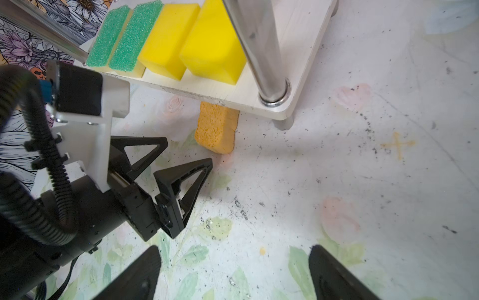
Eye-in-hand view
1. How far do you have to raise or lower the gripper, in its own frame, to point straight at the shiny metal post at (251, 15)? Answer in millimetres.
up by 111
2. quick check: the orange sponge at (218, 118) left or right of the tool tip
left
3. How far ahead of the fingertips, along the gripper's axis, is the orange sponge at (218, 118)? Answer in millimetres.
165
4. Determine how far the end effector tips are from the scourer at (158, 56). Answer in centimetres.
23.0
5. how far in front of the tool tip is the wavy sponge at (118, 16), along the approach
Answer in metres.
0.335
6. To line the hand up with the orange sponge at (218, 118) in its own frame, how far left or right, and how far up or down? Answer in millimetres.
left by 20; up by 31
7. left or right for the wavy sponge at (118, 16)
left
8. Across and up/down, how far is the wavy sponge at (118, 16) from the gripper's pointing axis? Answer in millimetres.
left by 213; up by 170
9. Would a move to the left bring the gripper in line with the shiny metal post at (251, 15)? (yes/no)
no
